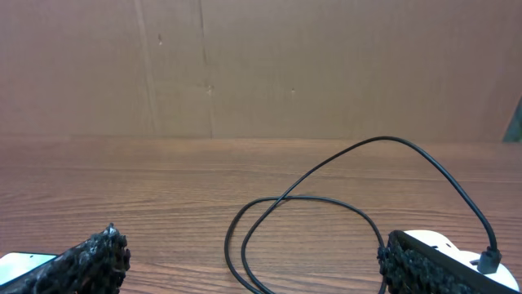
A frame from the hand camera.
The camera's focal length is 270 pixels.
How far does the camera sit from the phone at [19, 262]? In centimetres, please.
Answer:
approx. 31.3 cm
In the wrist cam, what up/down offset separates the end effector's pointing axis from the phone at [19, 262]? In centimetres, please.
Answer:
18.5 cm down
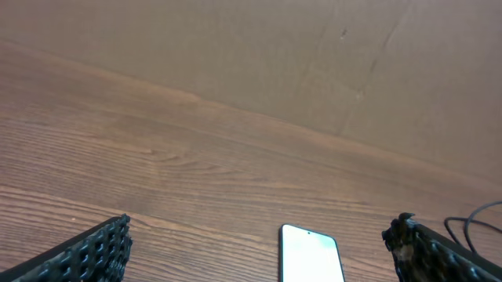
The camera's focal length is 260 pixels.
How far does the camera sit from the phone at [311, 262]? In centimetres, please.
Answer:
approx. 29.2 cm
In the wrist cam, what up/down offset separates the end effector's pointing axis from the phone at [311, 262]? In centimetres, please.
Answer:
18.2 cm down
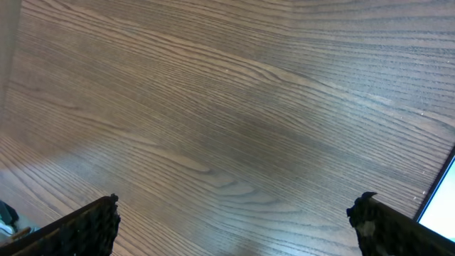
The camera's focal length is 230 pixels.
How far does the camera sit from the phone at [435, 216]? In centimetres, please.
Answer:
approx. 25.5 cm
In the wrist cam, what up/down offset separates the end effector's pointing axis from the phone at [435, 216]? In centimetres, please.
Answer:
12.8 cm down
